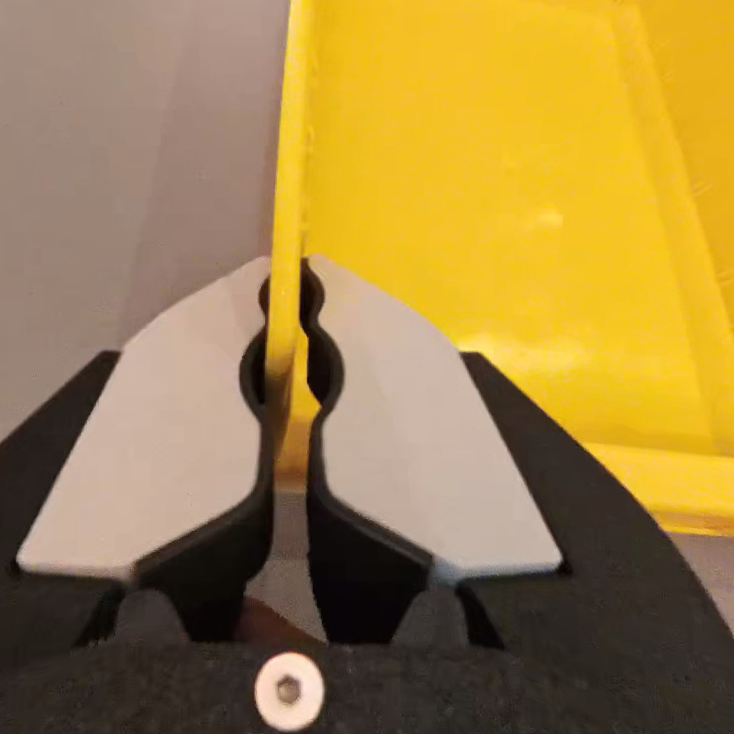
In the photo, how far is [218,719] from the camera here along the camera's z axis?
1.96 inches

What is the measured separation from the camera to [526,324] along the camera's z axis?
0.739ft

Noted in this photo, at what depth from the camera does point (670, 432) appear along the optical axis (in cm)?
22.7

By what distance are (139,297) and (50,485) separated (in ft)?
0.433

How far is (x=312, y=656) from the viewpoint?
5.5 cm

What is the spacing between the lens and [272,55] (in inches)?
9.39

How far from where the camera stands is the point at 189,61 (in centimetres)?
22.6

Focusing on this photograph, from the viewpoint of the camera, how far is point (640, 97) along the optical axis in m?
0.286

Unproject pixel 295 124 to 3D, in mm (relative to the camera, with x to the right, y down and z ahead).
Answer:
(-16, -52, 113)

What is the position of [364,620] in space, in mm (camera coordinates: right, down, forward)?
(-2, 69, 167)

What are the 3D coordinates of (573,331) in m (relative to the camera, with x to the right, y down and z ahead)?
(0.079, -0.017, 0.230)

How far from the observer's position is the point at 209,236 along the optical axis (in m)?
0.203

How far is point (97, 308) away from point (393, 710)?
6.71 inches

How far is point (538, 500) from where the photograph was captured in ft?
0.250
